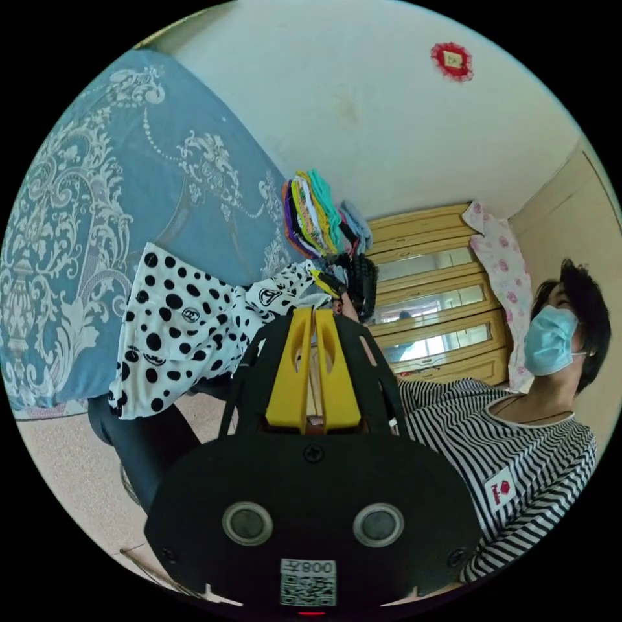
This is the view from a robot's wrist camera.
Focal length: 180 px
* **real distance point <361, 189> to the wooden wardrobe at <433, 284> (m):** 1.51
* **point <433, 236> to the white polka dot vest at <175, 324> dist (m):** 2.85
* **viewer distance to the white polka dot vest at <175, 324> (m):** 0.37
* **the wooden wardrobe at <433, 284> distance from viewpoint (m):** 2.08
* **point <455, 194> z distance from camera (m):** 1.72
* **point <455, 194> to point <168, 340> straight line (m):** 3.27
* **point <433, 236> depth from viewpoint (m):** 2.04
